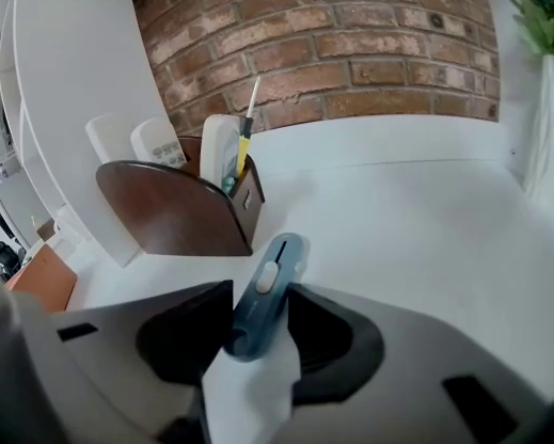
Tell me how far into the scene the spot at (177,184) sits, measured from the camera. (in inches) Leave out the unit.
4.2
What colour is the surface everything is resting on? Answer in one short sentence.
The surface is white.
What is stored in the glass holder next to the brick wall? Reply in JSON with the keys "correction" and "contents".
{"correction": "The holder is not glass; it looks like dark brown wood.", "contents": "white remote controls and a thin tool with a yellow and black handle"}
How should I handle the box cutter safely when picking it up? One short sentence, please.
Keep the blade retracted and hold it by its body, away from the blade end.
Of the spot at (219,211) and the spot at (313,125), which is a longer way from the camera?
spot at (313,125)
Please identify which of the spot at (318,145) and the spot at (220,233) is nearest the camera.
spot at (220,233)
